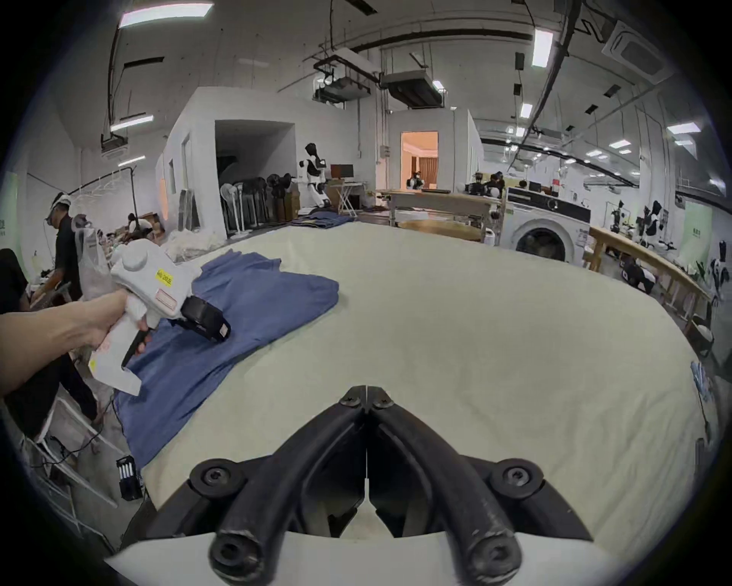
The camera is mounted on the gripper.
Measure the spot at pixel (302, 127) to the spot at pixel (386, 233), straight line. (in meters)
4.90 m

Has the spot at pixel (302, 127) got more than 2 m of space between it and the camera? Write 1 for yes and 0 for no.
1

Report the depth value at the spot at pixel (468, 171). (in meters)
4.96 m

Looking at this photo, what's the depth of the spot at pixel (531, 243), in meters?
1.06 m

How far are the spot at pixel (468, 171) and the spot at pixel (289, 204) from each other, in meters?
4.78 m

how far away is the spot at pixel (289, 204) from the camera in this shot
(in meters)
4.37 m

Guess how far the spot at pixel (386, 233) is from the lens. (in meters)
0.92 m

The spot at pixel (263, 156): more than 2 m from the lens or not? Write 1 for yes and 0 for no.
1

